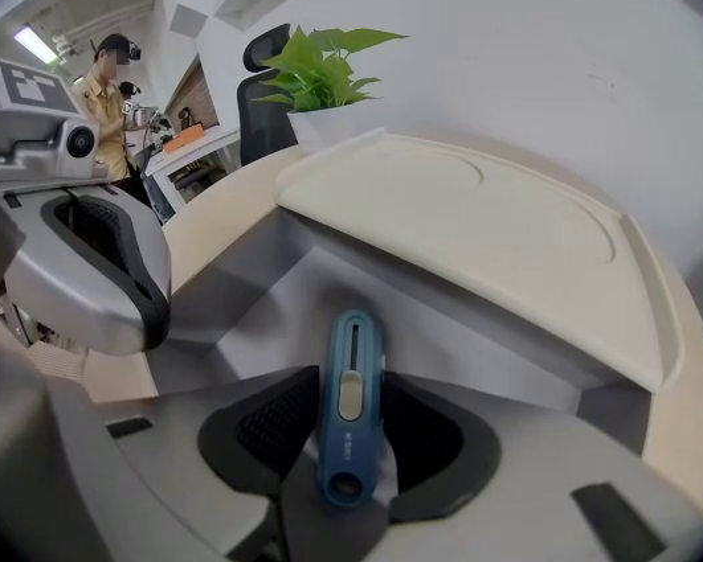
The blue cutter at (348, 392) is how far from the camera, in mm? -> 100
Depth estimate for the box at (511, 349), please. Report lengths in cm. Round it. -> 12
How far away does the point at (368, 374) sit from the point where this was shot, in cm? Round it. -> 10
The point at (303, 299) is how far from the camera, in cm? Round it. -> 16
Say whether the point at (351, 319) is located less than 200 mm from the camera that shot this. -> yes
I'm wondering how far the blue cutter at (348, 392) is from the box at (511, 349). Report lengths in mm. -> 119
